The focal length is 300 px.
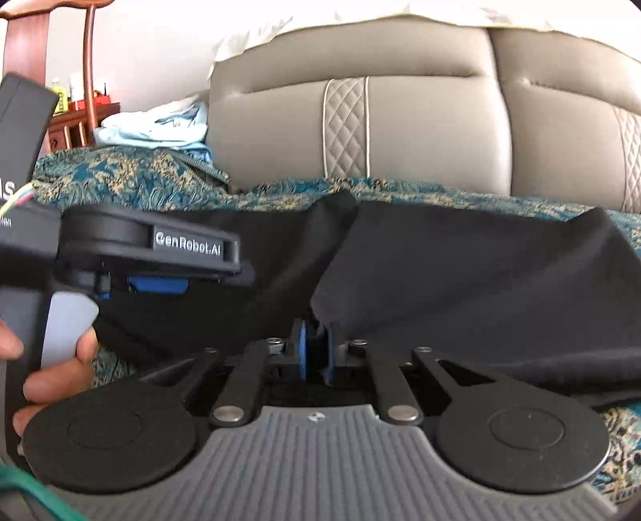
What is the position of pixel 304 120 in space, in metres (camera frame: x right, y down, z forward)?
(-0.027, -0.268, 0.538)

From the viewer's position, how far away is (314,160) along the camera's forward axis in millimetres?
549

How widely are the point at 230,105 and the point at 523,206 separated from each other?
0.625 metres

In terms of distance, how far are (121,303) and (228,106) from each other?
563 mm

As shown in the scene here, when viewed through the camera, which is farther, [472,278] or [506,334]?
[472,278]

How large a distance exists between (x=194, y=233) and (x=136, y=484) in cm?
10.4

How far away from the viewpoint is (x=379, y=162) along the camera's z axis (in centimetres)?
51.5

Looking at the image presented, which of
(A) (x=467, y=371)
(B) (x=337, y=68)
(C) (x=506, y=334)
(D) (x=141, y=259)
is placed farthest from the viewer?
(B) (x=337, y=68)

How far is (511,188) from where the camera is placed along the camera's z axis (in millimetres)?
483

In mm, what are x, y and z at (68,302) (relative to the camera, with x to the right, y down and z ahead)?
(-113, 20, 99)

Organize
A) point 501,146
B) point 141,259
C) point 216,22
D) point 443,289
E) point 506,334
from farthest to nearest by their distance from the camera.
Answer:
point 216,22
point 501,146
point 443,289
point 506,334
point 141,259

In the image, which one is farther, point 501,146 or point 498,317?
point 501,146

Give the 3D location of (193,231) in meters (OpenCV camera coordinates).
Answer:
(-0.054, -0.012, 0.120)

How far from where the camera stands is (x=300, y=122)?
54.2 cm

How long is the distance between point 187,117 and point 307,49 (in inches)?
14.20

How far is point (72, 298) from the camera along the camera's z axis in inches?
3.98

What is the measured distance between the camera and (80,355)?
101 mm

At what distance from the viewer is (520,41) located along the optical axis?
15.78 inches

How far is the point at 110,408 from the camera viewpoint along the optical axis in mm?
50

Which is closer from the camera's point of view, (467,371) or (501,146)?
(467,371)

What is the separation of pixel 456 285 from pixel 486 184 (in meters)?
0.408

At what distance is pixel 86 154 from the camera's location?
46.8cm

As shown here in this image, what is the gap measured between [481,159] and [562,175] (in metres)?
0.179
